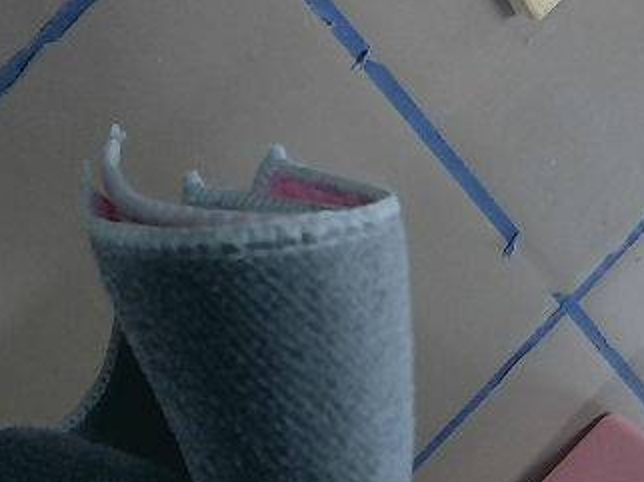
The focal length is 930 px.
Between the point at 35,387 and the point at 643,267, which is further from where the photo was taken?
the point at 643,267

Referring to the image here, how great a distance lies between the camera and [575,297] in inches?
25.32

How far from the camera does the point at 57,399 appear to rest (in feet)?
1.553

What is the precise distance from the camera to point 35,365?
0.458 metres

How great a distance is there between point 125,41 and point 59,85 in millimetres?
35

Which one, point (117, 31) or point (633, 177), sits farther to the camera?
point (633, 177)

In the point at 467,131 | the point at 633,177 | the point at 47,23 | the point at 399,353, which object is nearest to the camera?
the point at 399,353

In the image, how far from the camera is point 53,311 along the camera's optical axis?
449 mm

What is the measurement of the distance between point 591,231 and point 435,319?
123 millimetres

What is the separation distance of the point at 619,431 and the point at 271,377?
0.608 metres

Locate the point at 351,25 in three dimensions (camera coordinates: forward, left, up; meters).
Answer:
(0.453, -0.014, 0.106)

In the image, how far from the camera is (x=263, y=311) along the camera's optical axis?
5.93 inches

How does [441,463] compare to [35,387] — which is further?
[441,463]

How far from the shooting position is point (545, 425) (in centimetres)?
69.7

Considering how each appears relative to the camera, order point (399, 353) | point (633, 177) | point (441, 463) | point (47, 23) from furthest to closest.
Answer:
point (441, 463)
point (633, 177)
point (47, 23)
point (399, 353)

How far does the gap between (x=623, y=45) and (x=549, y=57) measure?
0.183 feet

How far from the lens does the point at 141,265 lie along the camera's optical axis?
0.153 m

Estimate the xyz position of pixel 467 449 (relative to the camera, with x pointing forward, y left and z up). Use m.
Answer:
(0.664, -0.099, -0.143)

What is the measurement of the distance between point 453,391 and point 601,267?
13.1 cm

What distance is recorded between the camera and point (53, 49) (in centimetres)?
38.6

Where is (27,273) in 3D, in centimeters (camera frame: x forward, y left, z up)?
(43.1, 13.8, -1.5)

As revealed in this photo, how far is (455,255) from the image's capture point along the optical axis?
56.7cm

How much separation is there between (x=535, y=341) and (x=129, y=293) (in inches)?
20.46
